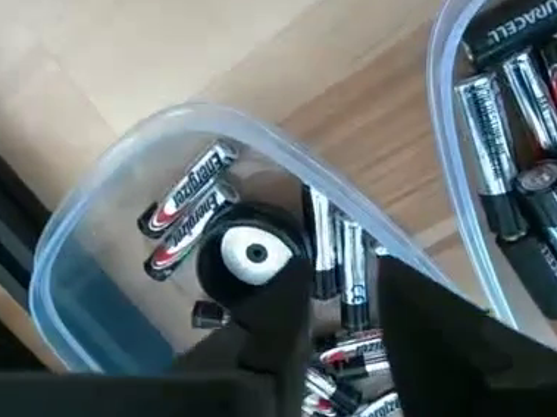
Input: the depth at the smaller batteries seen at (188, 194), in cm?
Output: 17.3 centimeters
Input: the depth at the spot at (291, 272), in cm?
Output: 9.3 centimeters
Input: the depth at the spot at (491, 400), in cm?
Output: 5.6 centimeters
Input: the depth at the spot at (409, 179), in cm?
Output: 17.1 centimeters
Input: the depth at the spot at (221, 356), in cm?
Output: 6.3 centimeters
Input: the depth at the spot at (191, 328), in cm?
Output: 19.9 centimeters
